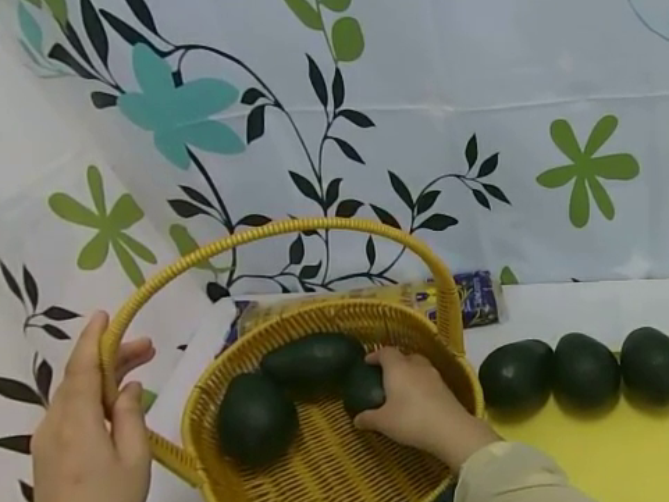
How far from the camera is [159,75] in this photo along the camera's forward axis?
0.672m

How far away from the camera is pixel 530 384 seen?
0.586m

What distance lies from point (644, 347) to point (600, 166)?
0.663 ft

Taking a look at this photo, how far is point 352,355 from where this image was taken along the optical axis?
26.07 inches

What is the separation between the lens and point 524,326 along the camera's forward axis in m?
0.697

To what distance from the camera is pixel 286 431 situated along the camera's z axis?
63.8 centimetres

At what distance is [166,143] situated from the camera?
0.717 meters

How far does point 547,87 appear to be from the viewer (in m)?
0.583

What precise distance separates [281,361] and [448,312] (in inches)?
7.18

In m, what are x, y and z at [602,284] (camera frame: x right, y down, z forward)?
(0.297, 0.043, 0.724)

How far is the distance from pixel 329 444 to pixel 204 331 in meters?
0.250

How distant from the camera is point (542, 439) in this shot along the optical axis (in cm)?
57.1

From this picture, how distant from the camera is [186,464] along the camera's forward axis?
0.567 meters

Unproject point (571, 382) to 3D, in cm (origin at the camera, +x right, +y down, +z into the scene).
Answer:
(20.6, 13.3, 57.6)

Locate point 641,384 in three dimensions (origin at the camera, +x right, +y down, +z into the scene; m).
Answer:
(0.265, 0.134, 0.551)
